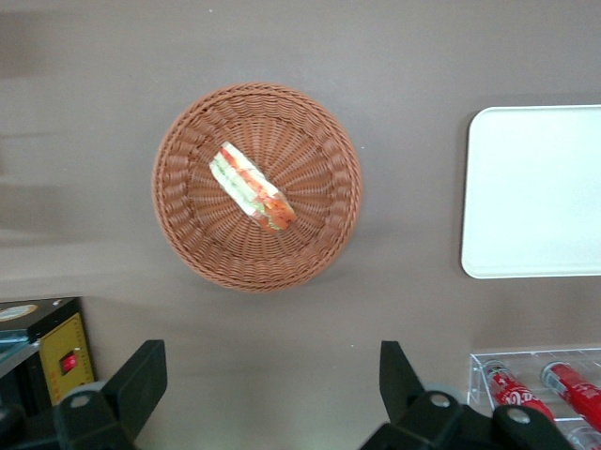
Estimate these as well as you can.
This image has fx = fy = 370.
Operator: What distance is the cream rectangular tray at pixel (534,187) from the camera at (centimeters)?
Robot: 56.2 centimeters
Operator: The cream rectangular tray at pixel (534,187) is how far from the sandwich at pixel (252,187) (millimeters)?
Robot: 438 millimeters
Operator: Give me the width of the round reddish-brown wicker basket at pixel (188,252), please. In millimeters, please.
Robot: 289 millimeters
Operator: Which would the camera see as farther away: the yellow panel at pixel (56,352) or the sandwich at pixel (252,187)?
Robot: the yellow panel
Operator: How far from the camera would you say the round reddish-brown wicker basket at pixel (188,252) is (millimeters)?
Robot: 524 millimeters
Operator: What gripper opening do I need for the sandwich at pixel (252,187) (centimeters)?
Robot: 4.8 centimeters
